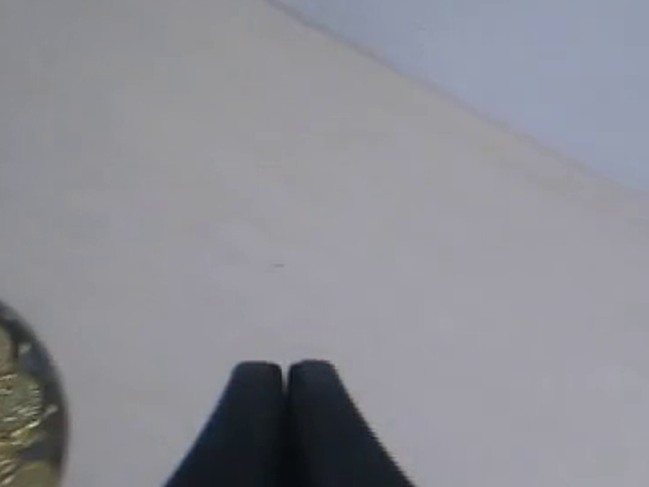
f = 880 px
(1) Give the depth of the spot at pixel (318, 15) relative to the camera. Report lengths in centimeters. Just the number.
Solution: 69.4
(2) How far into the scene is the spot at pixel (469, 140), counting from the camera, in centimeters? Just the number.
Solution: 71.6
(3) Let me know the depth of the spot at pixel (54, 304). Report lengths in centimeters. Just the number.
Solution: 54.5
